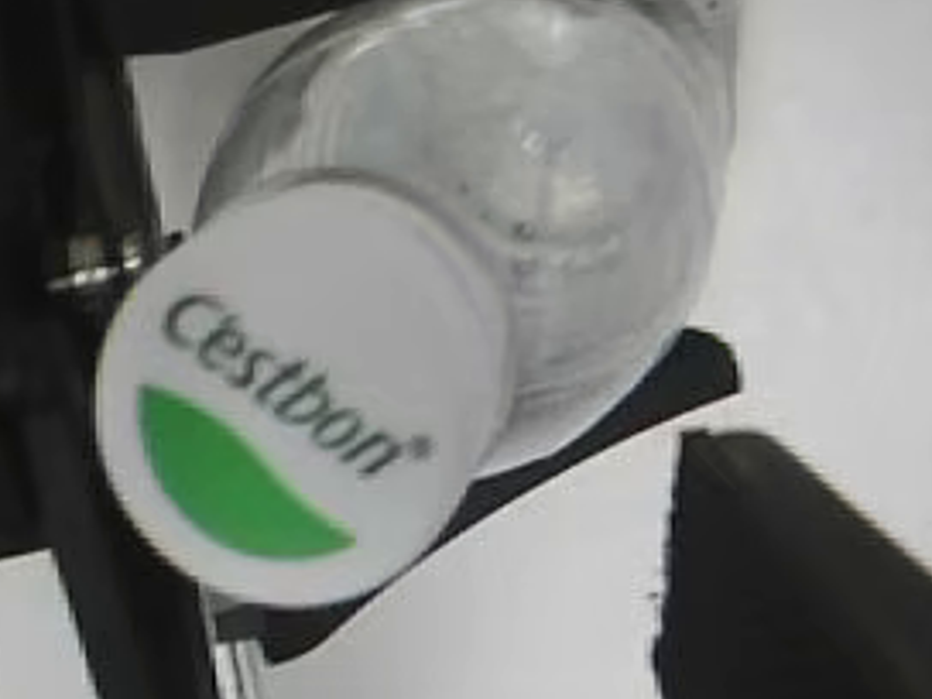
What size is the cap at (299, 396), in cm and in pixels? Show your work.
True span: about 3.6 cm
Opposite edges: (151, 545), (456, 240)
Span in pixels = sqrt((456 - 151)^2 + (545 - 240)^2) = 431 px
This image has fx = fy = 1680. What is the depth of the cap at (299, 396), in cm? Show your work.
Depth = focal length * true span / span in pixels = 1680 * 3.6 / 431 = 14.0 cm
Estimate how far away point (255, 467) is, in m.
0.135
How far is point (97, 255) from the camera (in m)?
0.205
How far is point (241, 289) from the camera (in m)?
0.134
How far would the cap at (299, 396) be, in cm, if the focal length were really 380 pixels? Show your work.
Depth = focal length * true span / span in pixels = 380 * 3.6 / 431 = 3.2 cm
